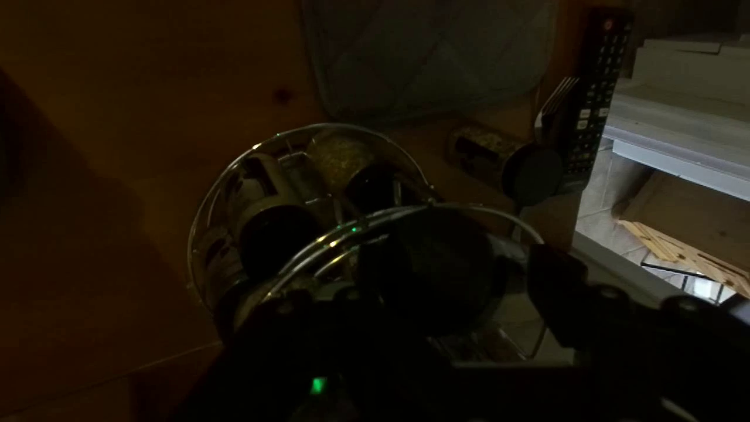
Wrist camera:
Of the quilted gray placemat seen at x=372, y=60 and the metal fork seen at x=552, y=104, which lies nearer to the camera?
quilted gray placemat
